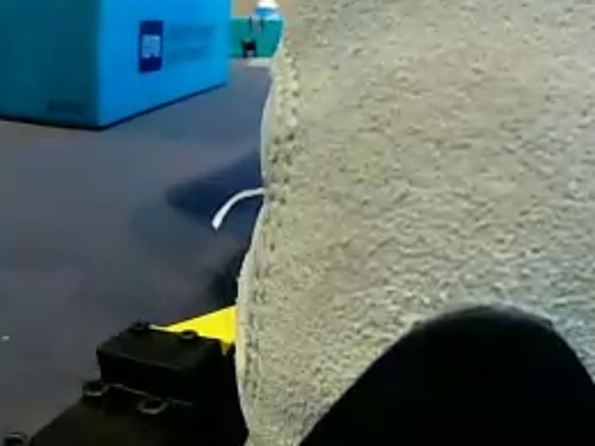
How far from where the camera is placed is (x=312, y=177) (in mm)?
76

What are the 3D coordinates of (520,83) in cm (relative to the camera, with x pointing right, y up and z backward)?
(3.2, 2.0, -6.3)

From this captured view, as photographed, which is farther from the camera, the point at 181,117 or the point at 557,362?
the point at 181,117

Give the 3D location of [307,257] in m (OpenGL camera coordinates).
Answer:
(0.002, -0.005, -0.077)

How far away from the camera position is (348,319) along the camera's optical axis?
0.074 m

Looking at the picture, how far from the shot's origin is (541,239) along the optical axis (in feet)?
0.208

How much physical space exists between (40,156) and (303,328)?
34.8 centimetres

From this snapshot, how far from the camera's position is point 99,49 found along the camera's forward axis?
410 millimetres

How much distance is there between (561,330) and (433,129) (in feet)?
0.117

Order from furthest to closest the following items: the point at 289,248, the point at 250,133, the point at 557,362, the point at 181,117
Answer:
the point at 181,117 → the point at 250,133 → the point at 289,248 → the point at 557,362

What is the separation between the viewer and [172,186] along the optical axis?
307 mm

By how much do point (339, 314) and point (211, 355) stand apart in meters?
0.038

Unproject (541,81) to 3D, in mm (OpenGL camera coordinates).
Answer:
(35, 20, -62)

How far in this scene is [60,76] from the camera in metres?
0.425

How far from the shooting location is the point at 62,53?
16.37 inches

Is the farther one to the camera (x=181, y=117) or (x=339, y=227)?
(x=181, y=117)

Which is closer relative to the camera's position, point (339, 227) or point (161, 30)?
point (339, 227)

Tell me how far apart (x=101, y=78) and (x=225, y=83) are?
343 millimetres

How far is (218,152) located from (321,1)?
1.043 ft

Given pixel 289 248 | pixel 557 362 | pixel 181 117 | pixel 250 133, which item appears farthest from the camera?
pixel 181 117

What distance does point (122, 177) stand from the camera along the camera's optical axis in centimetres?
31.8

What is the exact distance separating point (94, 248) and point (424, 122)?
0.646ft

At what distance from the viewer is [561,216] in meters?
0.062
